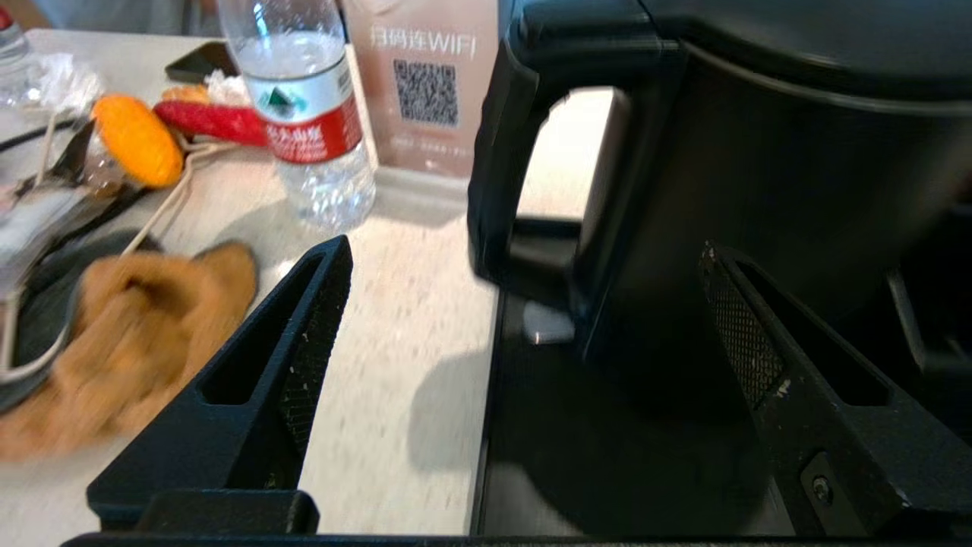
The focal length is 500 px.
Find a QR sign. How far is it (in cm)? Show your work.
Location: (423, 78)
Edges: (422, 121), (428, 63)
Size in the image = √((428 - 422)² + (121 - 63)²) = 58 px
Real size ≈ 4.1 cm
Distance from the camera = focal length × real size / size in the image = 500 × 4.1 / 58 = 35.3 cm
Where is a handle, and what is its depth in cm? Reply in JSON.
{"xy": [579, 42], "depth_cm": 15.2}
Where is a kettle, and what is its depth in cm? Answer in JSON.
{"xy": [787, 141], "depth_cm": 14.5}
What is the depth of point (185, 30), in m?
0.727
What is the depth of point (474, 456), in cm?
25.5
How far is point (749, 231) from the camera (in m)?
0.173
